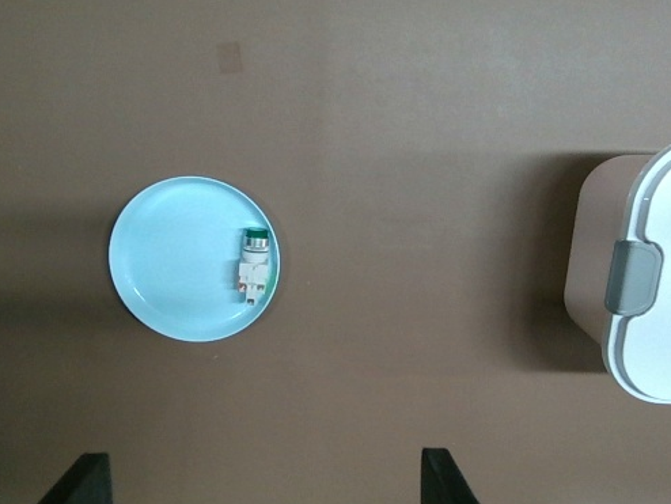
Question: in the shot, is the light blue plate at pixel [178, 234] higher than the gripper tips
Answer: yes

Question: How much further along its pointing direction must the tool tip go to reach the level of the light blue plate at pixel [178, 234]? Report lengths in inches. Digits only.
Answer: 16.5

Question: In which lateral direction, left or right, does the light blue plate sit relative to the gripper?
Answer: left

